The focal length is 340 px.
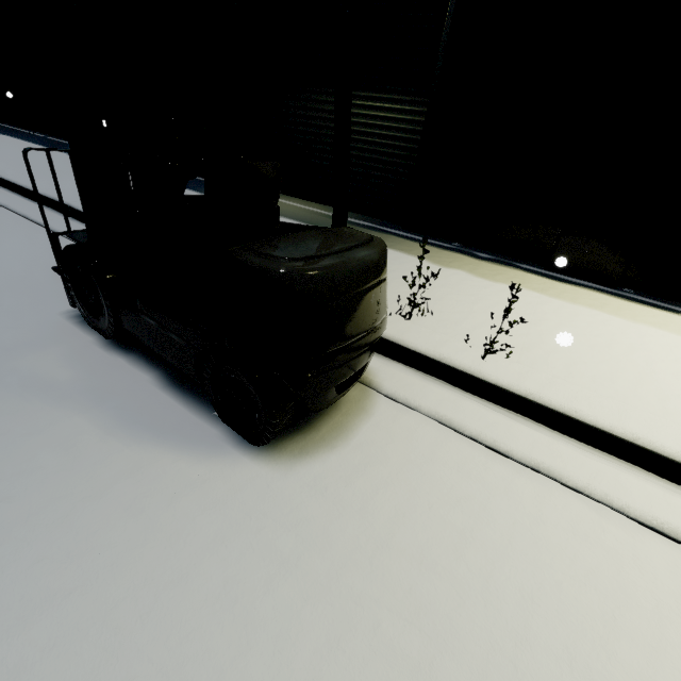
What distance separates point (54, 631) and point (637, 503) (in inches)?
112

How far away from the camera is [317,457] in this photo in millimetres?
2039

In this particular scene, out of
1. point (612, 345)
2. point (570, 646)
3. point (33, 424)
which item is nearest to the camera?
point (570, 646)

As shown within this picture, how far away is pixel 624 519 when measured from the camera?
1953 millimetres

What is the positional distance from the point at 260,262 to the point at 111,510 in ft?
4.53

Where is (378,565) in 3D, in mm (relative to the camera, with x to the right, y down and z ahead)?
(175, 1042, 1576)

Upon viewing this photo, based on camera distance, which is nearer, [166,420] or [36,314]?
[166,420]

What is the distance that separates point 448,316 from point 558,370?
104cm

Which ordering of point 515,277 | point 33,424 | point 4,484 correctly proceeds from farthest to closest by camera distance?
1. point 515,277
2. point 33,424
3. point 4,484

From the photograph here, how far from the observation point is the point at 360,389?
104 inches

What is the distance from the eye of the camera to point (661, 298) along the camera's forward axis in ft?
15.8

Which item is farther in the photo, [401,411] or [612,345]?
[612,345]

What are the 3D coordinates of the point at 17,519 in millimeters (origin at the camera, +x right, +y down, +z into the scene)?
(-1466, 814, 1546)

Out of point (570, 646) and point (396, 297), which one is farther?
point (396, 297)

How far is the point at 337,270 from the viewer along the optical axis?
162 cm

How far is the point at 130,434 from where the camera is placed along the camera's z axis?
2004 mm

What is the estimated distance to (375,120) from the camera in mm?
6277

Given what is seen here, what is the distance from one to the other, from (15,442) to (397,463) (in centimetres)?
215

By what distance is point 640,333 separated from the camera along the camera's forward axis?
362 centimetres

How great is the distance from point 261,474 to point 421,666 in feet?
3.55

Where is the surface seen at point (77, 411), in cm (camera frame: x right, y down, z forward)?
(-163, 44, 211)

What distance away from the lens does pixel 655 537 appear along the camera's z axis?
1886 millimetres

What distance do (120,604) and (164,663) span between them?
0.28 meters
